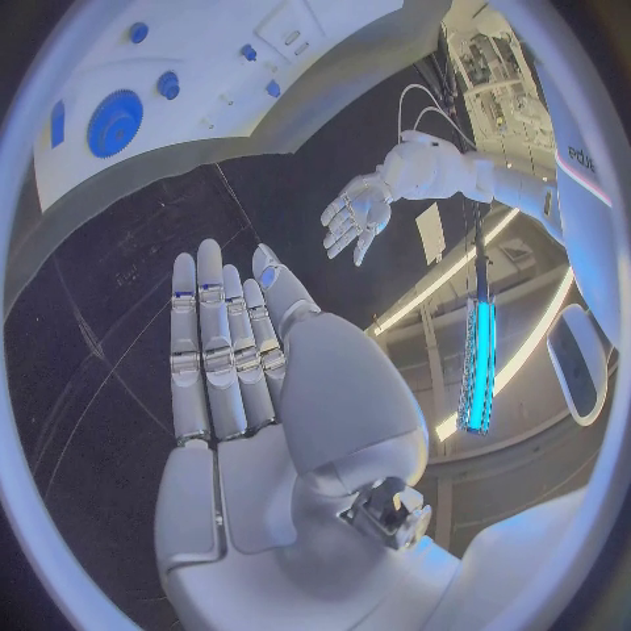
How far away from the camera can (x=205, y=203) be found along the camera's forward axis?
73.2cm

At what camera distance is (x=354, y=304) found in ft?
4.01

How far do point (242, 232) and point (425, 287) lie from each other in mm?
2437

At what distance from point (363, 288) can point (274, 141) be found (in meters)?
0.93

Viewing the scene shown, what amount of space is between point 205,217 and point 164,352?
1.774ft

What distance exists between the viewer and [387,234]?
1.04 meters

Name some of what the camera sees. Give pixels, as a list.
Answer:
- gear (115, 121)

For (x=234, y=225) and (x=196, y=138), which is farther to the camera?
(x=234, y=225)

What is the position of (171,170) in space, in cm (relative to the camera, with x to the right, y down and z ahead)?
(-24.1, -20.2, 21.2)

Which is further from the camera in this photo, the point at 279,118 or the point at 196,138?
the point at 279,118

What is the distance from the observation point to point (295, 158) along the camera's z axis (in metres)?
0.85

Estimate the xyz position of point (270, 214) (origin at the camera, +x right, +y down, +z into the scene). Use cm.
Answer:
(-23.2, -47.2, 96.7)

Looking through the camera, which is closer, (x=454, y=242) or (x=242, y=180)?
(x=242, y=180)

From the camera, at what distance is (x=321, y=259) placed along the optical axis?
1.09 m

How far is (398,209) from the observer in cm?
98.4

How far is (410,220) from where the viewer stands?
3.309ft

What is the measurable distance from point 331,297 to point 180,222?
0.95 meters

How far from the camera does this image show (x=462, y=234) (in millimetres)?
1053
